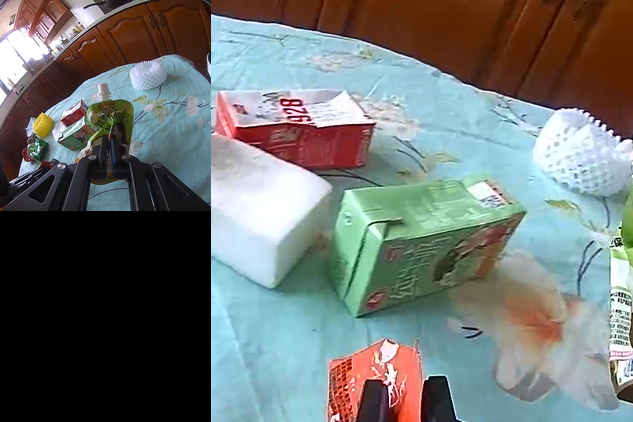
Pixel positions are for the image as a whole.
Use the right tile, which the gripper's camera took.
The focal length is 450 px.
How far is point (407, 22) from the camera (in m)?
0.813
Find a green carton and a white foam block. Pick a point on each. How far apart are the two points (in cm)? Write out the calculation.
Green carton: pixel (422, 247), depth ≈ 18.2 cm
White foam block: pixel (237, 208), depth ≈ 17.4 cm
Difference across the image ≈ 7.7 cm
Depth difference = 18.2 - 17.4 = 0.8 cm
Straight-line distance = √(difference across the image² + depth difference²) = √(7.7² + 0.8²) = 7.7 cm
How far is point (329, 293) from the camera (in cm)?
20.0
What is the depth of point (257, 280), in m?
0.188
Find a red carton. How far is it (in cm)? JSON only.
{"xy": [299, 128], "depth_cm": 23.0}
